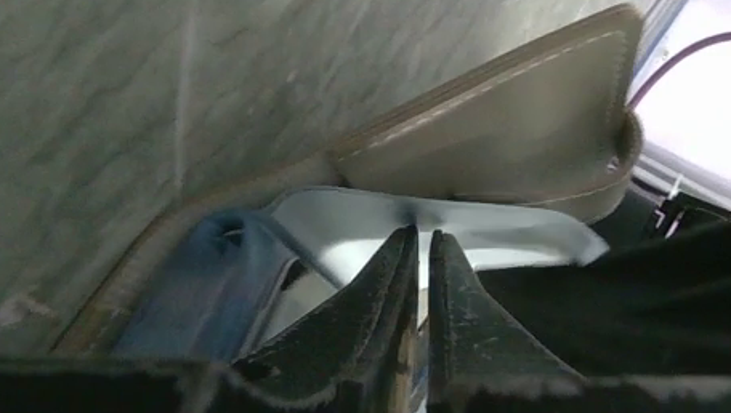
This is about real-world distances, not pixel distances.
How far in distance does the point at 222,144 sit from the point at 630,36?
76 mm

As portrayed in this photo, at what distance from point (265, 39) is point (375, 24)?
0.035m

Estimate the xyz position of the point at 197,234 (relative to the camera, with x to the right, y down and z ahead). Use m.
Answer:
(-0.028, 0.005, 0.122)

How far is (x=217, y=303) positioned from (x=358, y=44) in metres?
0.057

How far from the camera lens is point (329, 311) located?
10.0cm

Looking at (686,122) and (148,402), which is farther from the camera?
(686,122)

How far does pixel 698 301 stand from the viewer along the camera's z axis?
0.465 feet

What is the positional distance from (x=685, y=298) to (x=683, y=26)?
55.3 centimetres

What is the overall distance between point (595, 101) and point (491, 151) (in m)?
0.024

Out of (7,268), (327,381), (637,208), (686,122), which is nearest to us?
(327,381)

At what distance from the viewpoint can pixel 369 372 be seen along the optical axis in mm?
79

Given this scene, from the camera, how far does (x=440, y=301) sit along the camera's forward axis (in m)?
0.102

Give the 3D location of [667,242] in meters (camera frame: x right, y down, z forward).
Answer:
(0.075, 0.009, 0.164)

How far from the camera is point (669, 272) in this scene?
159 mm

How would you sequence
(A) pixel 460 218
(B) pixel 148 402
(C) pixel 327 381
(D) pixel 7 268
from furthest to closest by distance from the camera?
1. (A) pixel 460 218
2. (D) pixel 7 268
3. (C) pixel 327 381
4. (B) pixel 148 402

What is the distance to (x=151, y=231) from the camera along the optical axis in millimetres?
116

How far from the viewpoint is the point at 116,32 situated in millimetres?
87

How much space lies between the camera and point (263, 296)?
12.5 centimetres

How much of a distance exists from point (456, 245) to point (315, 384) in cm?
6.2

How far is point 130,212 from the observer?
10.9cm

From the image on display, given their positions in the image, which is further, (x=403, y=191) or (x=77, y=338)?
(x=403, y=191)

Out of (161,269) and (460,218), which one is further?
(460,218)

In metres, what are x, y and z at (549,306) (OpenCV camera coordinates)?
(0.039, 0.021, 0.144)
